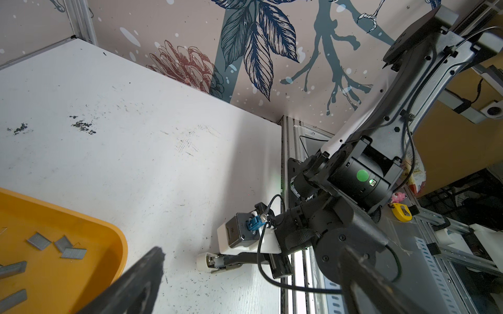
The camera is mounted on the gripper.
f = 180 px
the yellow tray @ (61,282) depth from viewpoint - 9.7 inches.
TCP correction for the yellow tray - Left 10.2 inches, down 6.8 inches.
